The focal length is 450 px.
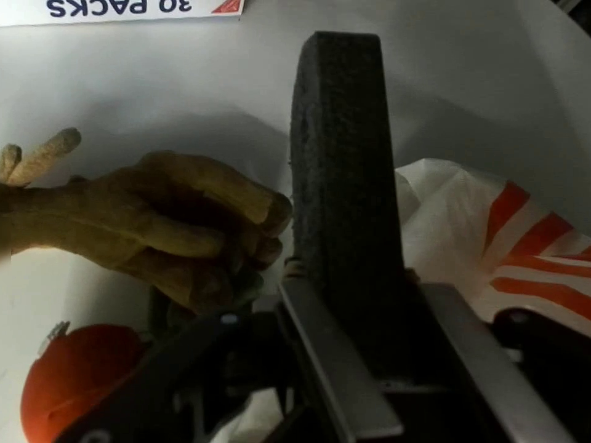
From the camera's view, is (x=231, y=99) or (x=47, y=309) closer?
(x=47, y=309)

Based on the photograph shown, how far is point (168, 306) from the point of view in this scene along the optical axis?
29.3cm

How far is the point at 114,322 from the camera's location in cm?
30.7

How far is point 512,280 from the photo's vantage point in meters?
0.313

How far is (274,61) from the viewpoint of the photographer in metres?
0.468

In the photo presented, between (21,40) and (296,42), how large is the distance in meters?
0.268

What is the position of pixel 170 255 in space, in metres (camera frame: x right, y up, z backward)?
(-0.082, -0.022, -0.290)

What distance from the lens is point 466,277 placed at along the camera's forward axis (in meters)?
0.319

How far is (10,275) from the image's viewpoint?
0.980ft

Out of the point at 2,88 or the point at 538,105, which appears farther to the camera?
the point at 538,105

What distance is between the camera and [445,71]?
0.546 meters

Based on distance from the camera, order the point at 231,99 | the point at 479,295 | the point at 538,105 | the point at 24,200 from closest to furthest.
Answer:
1. the point at 24,200
2. the point at 479,295
3. the point at 231,99
4. the point at 538,105

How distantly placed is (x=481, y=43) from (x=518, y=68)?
0.055 meters

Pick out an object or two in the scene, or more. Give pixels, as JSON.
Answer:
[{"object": "dark block", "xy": [347, 160]}]

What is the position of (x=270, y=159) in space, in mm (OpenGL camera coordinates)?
(-23, 57, -412)

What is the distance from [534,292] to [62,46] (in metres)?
0.428

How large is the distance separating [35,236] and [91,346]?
0.258ft

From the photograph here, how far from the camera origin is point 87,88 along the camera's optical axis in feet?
1.263
